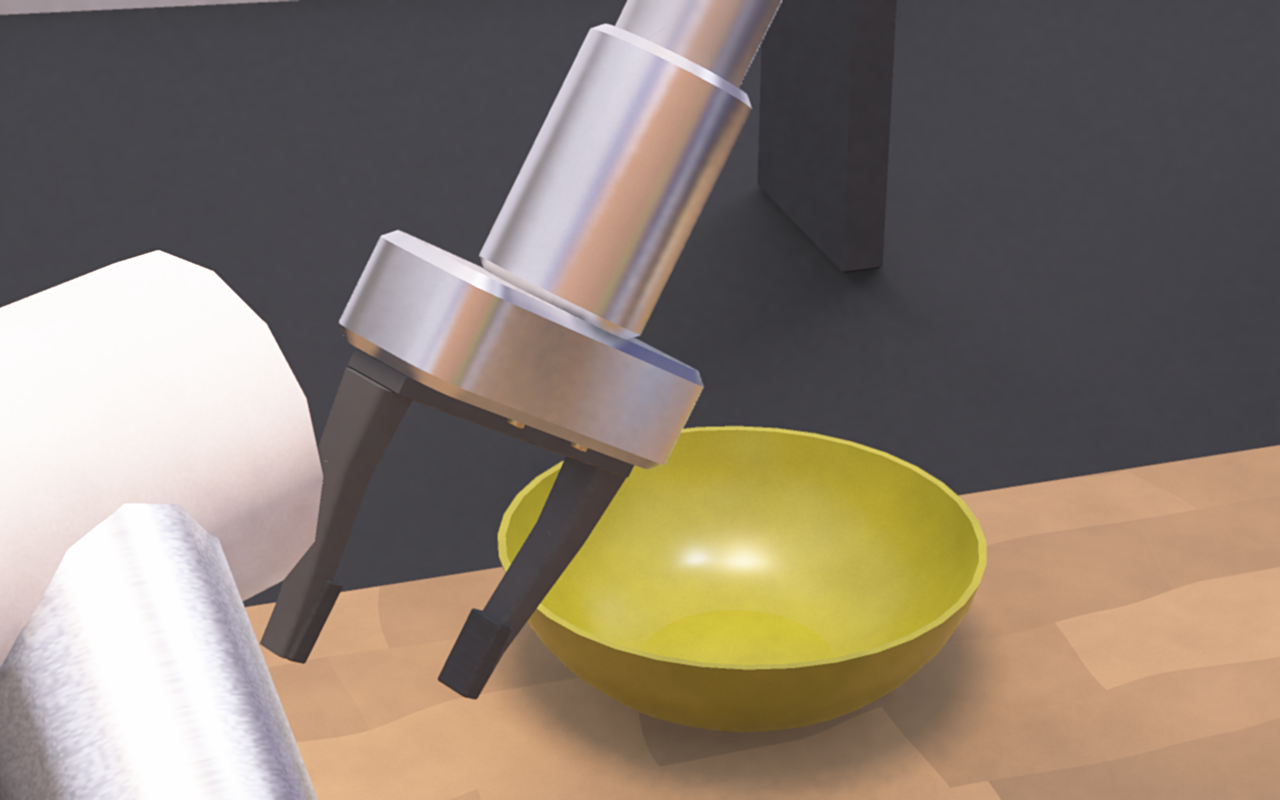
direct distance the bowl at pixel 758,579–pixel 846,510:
5 centimeters.
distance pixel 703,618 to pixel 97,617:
66 centimeters.
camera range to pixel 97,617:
47 centimeters.
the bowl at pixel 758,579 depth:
113 centimeters.
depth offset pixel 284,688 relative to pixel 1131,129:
-273 centimeters.
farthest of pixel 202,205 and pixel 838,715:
Pixel 202,205.
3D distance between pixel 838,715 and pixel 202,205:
262 centimeters.
